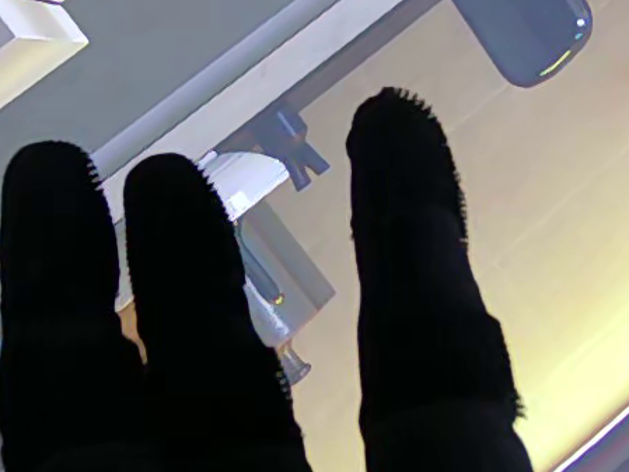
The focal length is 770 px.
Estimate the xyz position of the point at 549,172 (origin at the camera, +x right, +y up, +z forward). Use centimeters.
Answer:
(17.2, 4.8, 57.9)

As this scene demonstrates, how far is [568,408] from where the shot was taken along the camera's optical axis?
2.022 ft

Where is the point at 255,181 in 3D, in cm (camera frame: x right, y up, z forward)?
(-4.1, 3.7, 51.3)

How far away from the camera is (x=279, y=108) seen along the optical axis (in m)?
0.510

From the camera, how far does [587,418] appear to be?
0.623m

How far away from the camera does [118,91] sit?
47.9 cm

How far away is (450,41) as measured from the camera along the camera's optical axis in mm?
539

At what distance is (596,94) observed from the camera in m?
0.581

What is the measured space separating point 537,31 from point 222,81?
234mm

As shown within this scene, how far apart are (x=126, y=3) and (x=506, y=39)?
26.8 cm

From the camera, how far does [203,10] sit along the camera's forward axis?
19.19 inches

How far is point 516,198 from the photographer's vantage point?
1.882 ft

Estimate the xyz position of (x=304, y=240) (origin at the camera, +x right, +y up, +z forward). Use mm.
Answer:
(-8, -2, 529)

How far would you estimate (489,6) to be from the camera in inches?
21.39
